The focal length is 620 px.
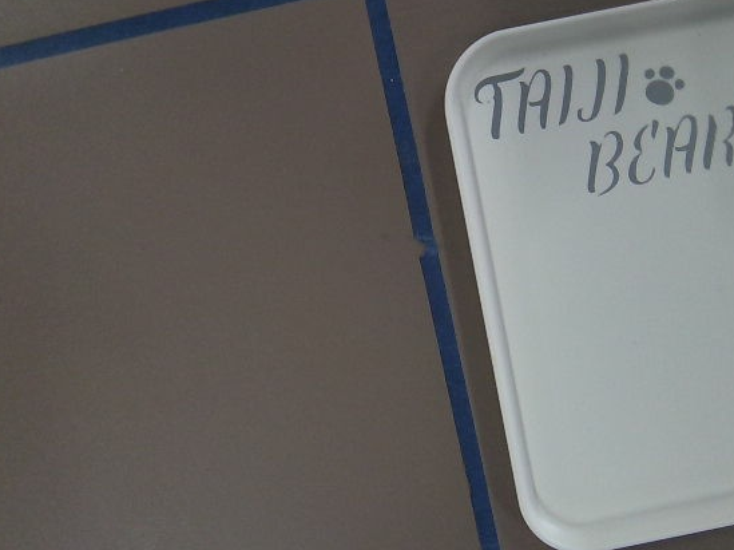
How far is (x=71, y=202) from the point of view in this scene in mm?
323

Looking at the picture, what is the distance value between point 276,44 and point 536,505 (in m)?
0.27

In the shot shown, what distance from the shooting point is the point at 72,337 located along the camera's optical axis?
32.8 cm

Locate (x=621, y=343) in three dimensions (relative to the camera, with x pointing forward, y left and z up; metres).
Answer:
(0.316, -0.131, -0.035)

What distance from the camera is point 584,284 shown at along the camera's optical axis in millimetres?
315

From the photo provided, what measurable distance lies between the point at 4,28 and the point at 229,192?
13.6 centimetres

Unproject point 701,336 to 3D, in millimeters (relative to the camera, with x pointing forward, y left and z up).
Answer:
(315, -173, -32)

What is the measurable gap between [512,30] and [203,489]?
0.28 metres

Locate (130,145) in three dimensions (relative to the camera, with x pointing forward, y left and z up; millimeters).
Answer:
(321, 119, 65)

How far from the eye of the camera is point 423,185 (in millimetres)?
317

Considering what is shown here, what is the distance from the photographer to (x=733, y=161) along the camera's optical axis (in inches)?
12.21

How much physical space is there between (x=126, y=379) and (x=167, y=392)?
2.3cm

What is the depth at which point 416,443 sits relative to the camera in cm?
32.5

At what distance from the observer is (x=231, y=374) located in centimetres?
32.6

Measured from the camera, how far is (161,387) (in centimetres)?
32.8

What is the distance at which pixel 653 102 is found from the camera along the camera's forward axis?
12.18 inches

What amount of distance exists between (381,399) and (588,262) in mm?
128

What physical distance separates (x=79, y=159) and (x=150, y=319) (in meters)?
0.09

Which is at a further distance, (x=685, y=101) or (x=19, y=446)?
(x=19, y=446)

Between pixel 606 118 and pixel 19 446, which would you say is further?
pixel 19 446
